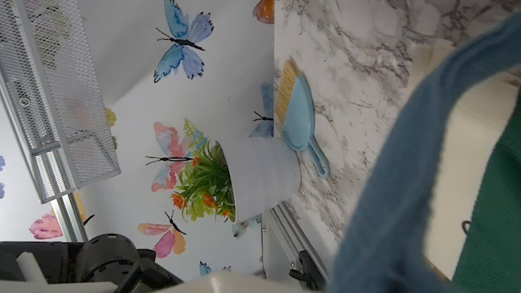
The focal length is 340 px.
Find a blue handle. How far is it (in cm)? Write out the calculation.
Position in the image: (315, 152)
Endpoints: (309, 139), (328, 177)
Span in pixels = √((328 − 309)² + (177 − 139)²) = 42 px
Actual span ≈ 5.3 cm
Distance = focal length × actual span / span in pixels = 340 × 5.3 / 42 = 42.9 cm
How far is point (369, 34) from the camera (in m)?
0.313
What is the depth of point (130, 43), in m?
0.552
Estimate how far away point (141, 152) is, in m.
0.649
